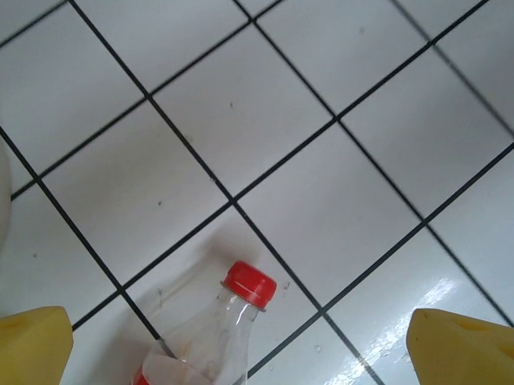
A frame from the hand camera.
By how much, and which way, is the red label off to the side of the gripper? 52 millimeters to the left.
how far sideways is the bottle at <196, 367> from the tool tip Maybe 28 millimeters to the left.
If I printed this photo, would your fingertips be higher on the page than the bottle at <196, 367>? Yes.
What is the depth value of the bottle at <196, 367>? Approximately 233 millimeters.
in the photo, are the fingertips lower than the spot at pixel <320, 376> No.
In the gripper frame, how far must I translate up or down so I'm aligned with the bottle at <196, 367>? Approximately 134 millimeters down.
